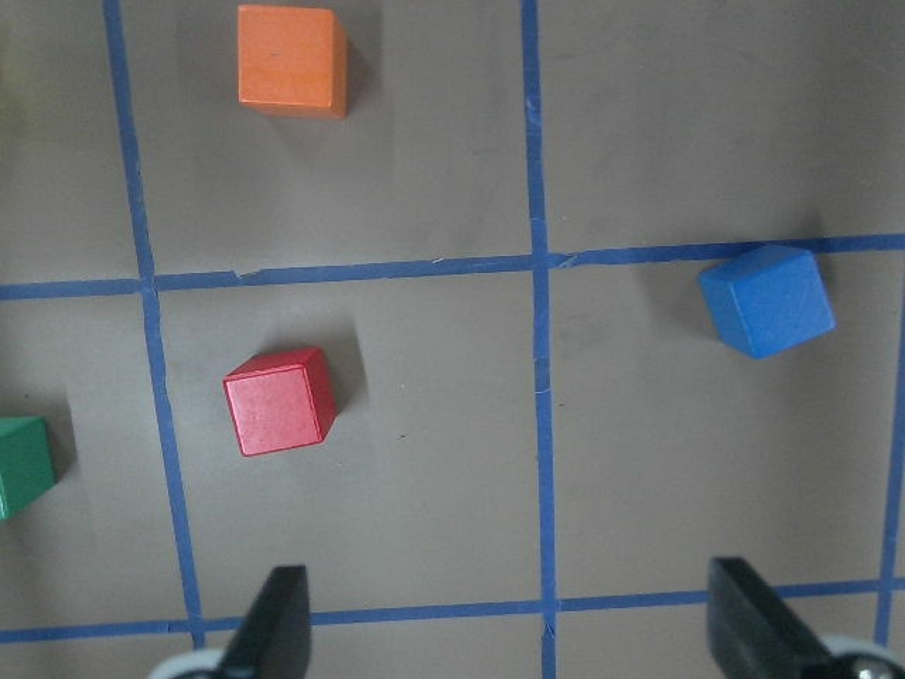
- With zero at the image's left edge, would a horizontal ruler reading at the blue block at 768,303 exceed one at the green block at 26,470?
= yes
- To crop away whatever lies beyond the red block at 277,392, on the side opposite the green block at 26,470, which edge of the image would you trim, left or right?
= right
- Seen from behind a backlit sign showing this photo, does the red block at 277,392 appear to the right or left of the blue block at 768,303?
= right
- If the items were listed from top to bottom as they appear in the image, would the green block at 26,470 come after the blue block at 768,303?
= yes
